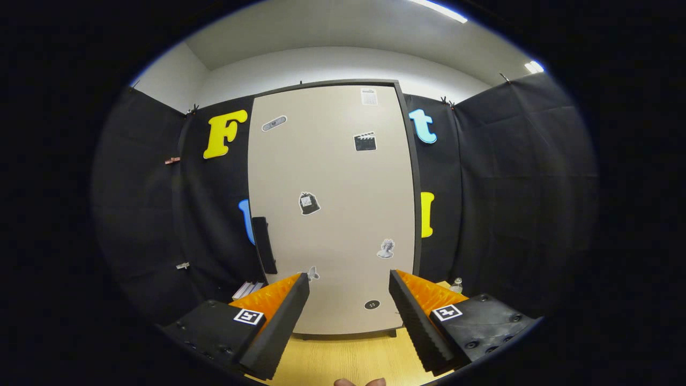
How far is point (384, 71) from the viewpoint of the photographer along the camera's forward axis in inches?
38.26

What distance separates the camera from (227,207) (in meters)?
0.742

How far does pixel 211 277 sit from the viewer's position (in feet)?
2.278

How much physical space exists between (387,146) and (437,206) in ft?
2.233

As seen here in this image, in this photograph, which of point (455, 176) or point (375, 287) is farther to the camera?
point (455, 176)

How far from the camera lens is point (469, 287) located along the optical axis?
845 mm

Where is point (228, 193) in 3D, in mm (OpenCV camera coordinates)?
(-602, -39, 737)

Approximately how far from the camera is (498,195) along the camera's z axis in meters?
0.724

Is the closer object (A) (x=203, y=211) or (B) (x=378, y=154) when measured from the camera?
(B) (x=378, y=154)

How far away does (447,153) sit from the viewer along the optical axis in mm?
890

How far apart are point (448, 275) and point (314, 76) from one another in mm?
1810

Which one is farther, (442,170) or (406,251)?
(442,170)

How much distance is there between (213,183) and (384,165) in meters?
0.845

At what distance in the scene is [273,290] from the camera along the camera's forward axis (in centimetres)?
10.7

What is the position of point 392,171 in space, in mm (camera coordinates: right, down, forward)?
(102, -74, 388)

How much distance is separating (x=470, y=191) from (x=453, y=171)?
185 millimetres

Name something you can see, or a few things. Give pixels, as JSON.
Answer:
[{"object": "pale wooden tabletop", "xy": [343, 357]}, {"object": "small clear bottle", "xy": [456, 284]}, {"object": "closed beige shoe cabinet", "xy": [333, 214]}]

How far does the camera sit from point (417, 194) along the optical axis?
0.392 m
